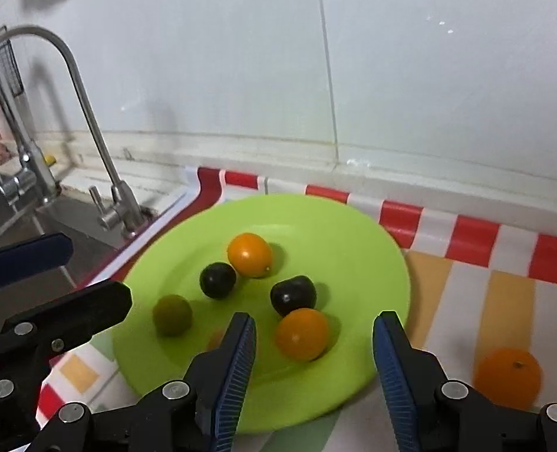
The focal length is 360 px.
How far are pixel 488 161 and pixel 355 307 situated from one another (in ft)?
0.509

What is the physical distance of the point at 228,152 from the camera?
37.8cm

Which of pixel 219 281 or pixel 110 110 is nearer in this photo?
pixel 219 281

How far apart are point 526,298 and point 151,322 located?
0.907 feet

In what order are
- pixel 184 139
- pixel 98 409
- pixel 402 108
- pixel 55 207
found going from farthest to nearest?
1. pixel 55 207
2. pixel 184 139
3. pixel 402 108
4. pixel 98 409

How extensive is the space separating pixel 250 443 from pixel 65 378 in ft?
0.527

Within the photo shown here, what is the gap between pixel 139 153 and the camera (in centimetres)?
45.3

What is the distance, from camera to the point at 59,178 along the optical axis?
1.838 feet

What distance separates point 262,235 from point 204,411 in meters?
0.244

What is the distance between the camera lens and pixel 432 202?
10.95 inches

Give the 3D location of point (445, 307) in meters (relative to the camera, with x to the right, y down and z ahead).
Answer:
(0.116, 0.057, 0.230)

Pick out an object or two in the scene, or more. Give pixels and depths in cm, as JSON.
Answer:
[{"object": "lime-green plate", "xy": [339, 243], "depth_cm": 28.2}]

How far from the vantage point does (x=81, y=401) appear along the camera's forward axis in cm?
21.5

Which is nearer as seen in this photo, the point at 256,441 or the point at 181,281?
the point at 256,441

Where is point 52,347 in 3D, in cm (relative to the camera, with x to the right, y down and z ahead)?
(-7.6, 4.0, 9.9)

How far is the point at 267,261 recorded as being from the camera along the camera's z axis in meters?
0.270

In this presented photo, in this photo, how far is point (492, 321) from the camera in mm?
210

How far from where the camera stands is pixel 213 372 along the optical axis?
8.7cm
